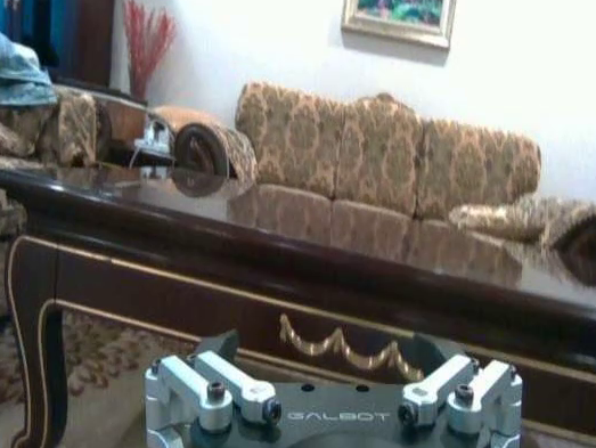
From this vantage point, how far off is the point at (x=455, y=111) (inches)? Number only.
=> 103.1
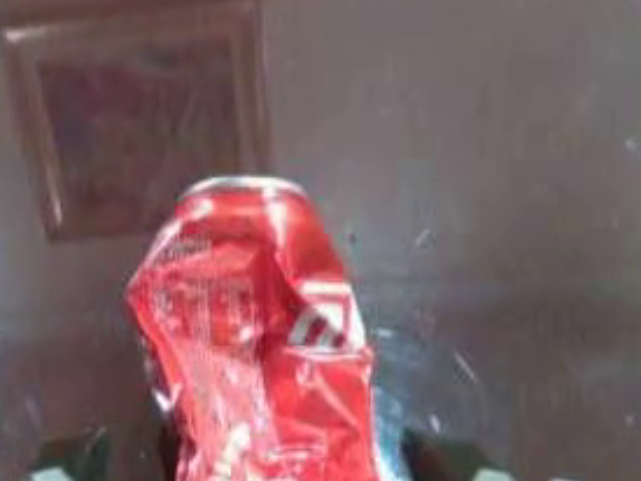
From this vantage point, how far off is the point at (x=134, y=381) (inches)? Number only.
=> 11.2
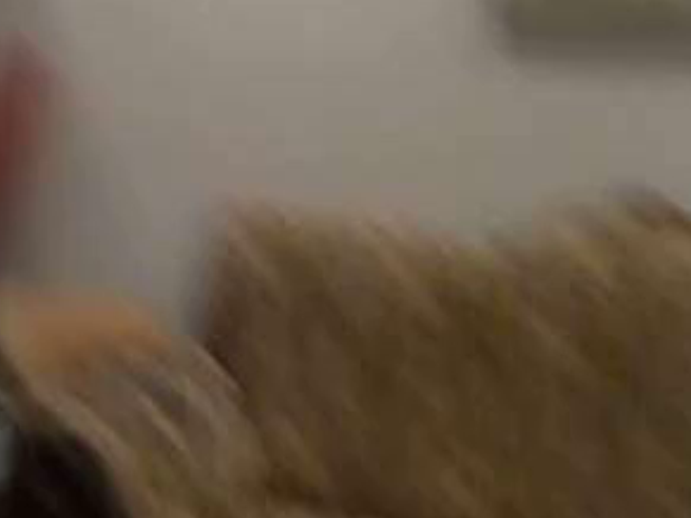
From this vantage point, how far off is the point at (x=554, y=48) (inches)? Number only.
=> 77.4
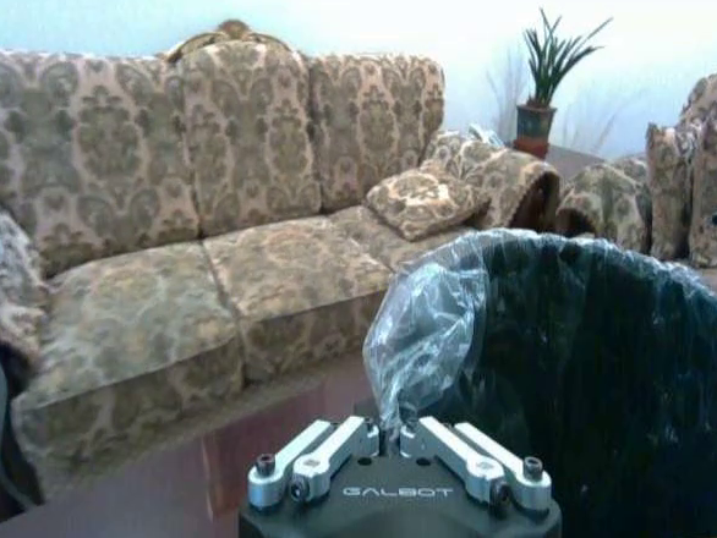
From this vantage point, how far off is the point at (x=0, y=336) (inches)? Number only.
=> 36.2
